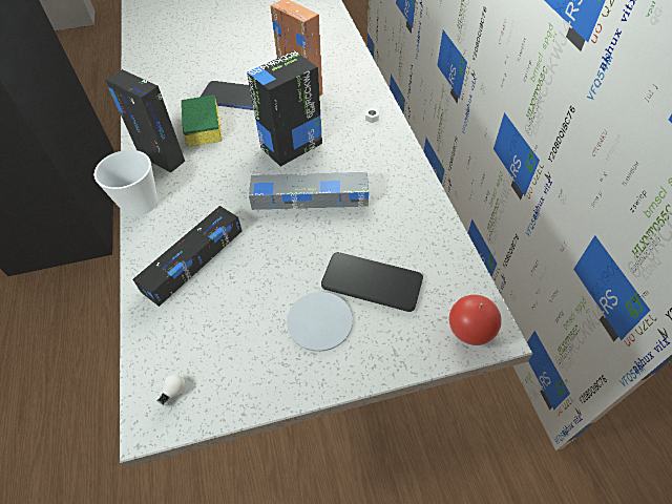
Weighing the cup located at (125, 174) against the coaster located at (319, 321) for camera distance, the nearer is the coaster.
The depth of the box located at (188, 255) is 0.75 m.
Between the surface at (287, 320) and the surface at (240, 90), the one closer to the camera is the surface at (287, 320).
